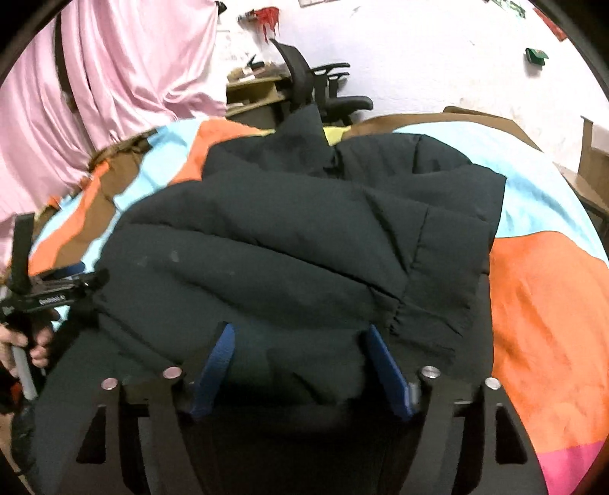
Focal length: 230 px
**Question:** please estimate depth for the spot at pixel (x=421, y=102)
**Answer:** around 1.200 m

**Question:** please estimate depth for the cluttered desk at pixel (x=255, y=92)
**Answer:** around 1.039 m

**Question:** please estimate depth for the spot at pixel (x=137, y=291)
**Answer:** around 0.146 m

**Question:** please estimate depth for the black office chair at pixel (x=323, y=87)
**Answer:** around 0.980 m

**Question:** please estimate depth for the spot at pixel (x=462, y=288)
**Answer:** around 0.108 m

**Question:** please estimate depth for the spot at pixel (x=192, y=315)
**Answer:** around 0.133 m

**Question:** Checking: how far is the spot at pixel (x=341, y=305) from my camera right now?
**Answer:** around 0.118 m

